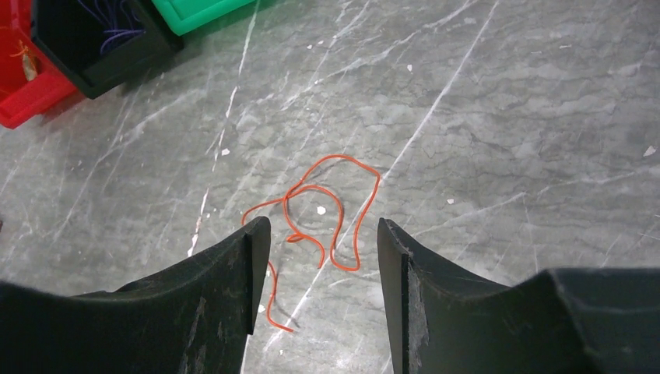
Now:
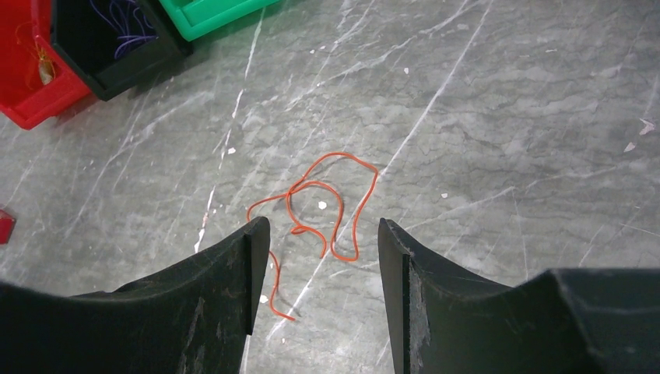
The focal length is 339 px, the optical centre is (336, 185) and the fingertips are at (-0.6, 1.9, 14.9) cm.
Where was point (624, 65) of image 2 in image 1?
[644, 63]
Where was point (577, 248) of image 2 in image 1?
[592, 259]
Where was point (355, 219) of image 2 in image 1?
[357, 225]
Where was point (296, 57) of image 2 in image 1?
[292, 52]
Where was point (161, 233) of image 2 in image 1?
[153, 238]
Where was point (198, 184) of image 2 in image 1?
[190, 187]
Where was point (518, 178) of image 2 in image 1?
[529, 184]
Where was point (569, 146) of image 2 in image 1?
[584, 149]
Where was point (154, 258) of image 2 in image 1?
[146, 264]
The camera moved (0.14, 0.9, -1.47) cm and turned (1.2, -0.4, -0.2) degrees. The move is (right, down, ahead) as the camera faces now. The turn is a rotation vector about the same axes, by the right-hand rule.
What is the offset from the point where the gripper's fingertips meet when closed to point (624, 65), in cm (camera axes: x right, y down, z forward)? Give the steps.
In image 1: (644, 63)
Lens distortion: small
With the camera's turn undone = (644, 63) rotated by (-1.2, 0.4, 0.2) degrees = (646, 71)
Shift in x = 646 - 624 = 22 px
Pixels from centre = 646 - 336 = 310 px
Depth = (focal length * move right - pixels from centre * move ahead) / shift = (339 * 0.14 - 310 * (-1.47)) / 22 = (47.46 - (-455.7)) / 22 = 503.16 / 22 = 22.9 cm
Right of the camera ~ 19.8 cm
Down from the camera ~ -8.2 cm
From the fingertips = (right, down, depth) - fingertips = (19.8, -8.2, 22.9) - (-0.6, 1.9, 14.9) = (20.4, -10.1, 8.0) cm
Between the fingers? no
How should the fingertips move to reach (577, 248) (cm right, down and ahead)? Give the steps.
In image 1: (592, 259)
Lens distortion: small
With the camera's turn undone = (592, 259) rotated by (-1.2, 0.4, 0.2) degrees = (597, 268)
Shift in x = 597 - 577 = 20 px
Pixels from centre = 597 - 336 = 261 px
Depth = (focal length * move right - pixels from centre * move ahead) / shift = (339 * 0.14 - 261 * (-1.47)) / 20 = (47.46 - (-383.67)) / 20 = 431.13 / 20 = 21.6 cm
Right of the camera ~ 15.6 cm
Down from the camera ~ 4.1 cm
From the fingertips = (right, down, depth) - fingertips = (15.6, 4.1, 21.6) - (-0.6, 1.9, 14.9) = (16.2, 2.2, 6.7) cm
Between the fingers? no
